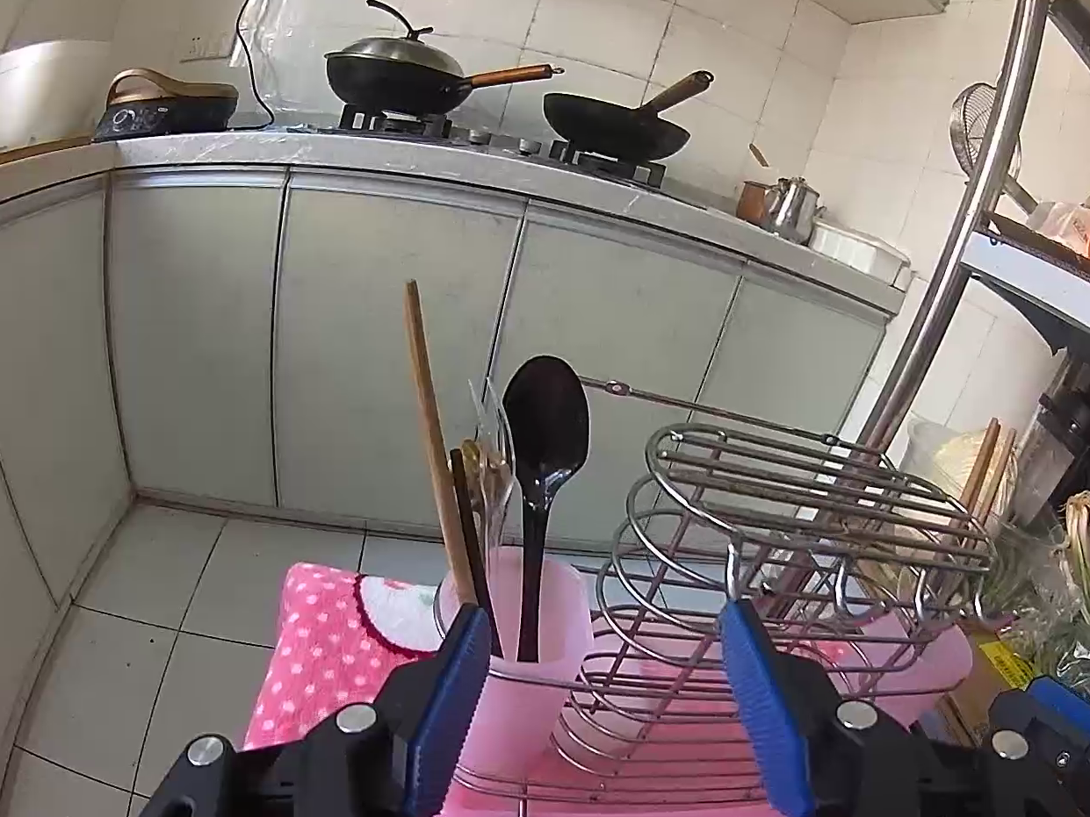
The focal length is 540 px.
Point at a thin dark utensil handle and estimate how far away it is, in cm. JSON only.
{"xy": [534, 518], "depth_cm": 21.3}
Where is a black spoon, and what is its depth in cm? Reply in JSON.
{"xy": [544, 399], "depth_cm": 19.6}
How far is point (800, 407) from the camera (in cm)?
109.7
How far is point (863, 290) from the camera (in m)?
0.962
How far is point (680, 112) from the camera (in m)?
1.182
